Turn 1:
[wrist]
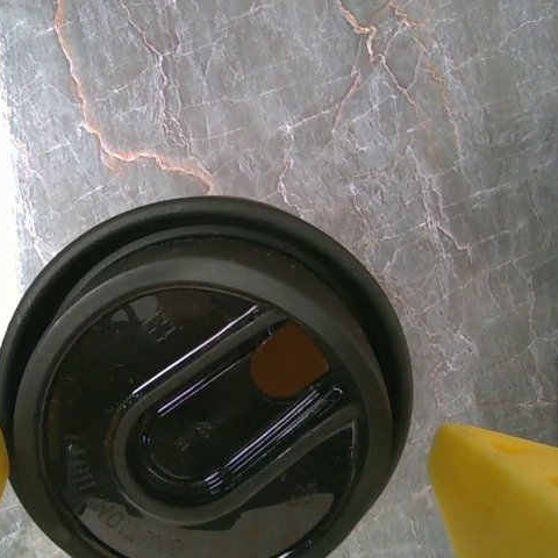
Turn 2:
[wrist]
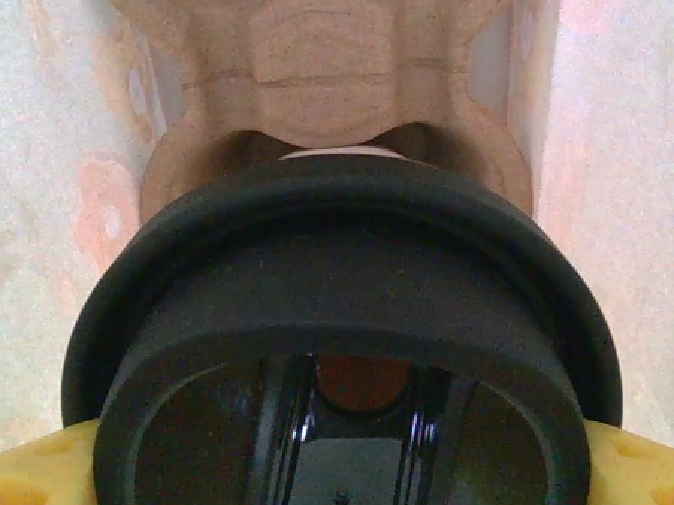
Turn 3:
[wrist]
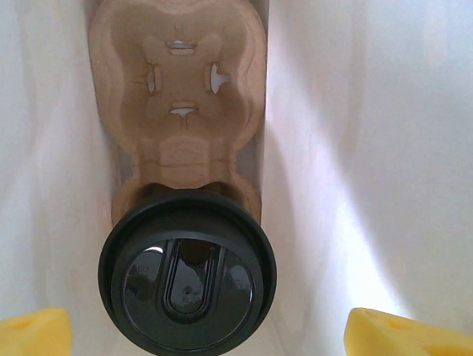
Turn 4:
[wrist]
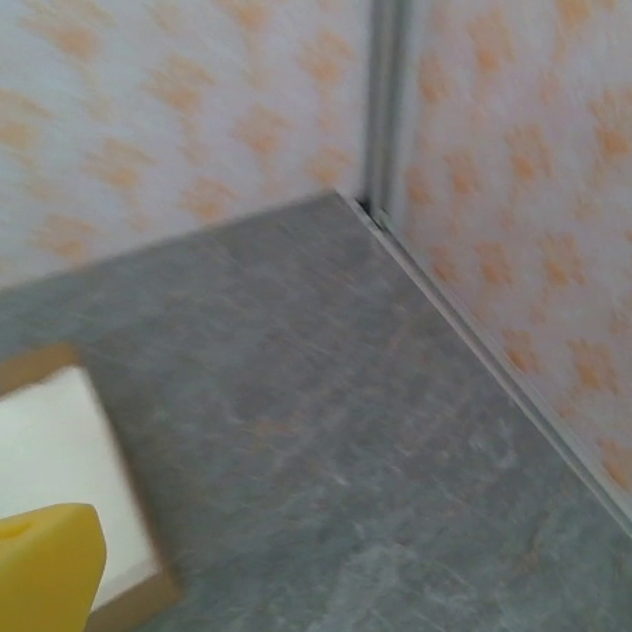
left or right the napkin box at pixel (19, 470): left
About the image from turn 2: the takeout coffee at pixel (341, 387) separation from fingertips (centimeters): 2.3
